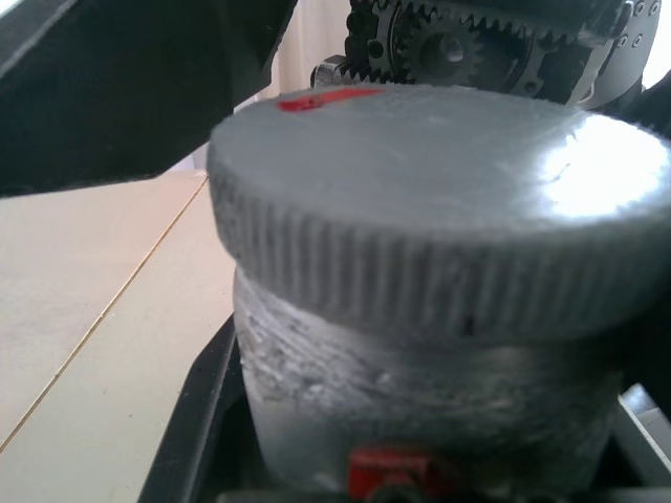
The depth at the jar at (419, 389) is 56 mm.
The depth of the spot at pixel (60, 306) is 379 mm.
The depth of the spot at pixel (22, 331) is 352 mm.
The picture puts the spot at pixel (251, 427) at a depth of 65 mm.
From the spot at pixel (251, 427) to the jar at (419, 389) it is 28 mm.
The additional distance from the camera to the spot at pixel (19, 354), beyond the spot at pixel (189, 412), is 267 mm.
Measured point to point, the spot at pixel (19, 354) and the spot at pixel (22, 331) are 31 mm apart.
